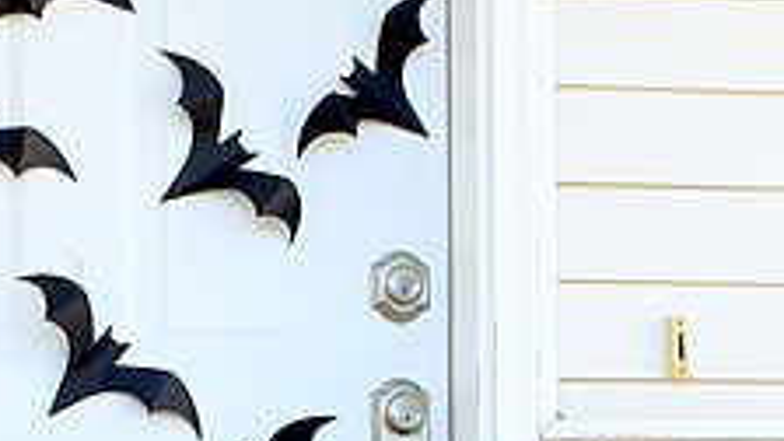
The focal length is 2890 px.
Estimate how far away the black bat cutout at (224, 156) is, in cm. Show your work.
Opposite edges: (169, 53), (294, 238)
Actual size ≈ 28.9 cm
Apparent size = √((294 - 169)² + (238 - 53)²) = 223 px
Distance from the camera = focal length · actual size / apparent size = 2890 · 28.9 / 223 = 374.5 cm
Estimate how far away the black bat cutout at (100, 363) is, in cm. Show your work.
Opposite edges: (26, 276), (198, 435)
Actual size ≈ 30.0 cm
Apparent size = √((198 - 26)² + (435 - 276)²) = 234 px
Distance from the camera = focal length · actual size / apparent size = 2890 · 30.0 / 234 = 370.5 cm
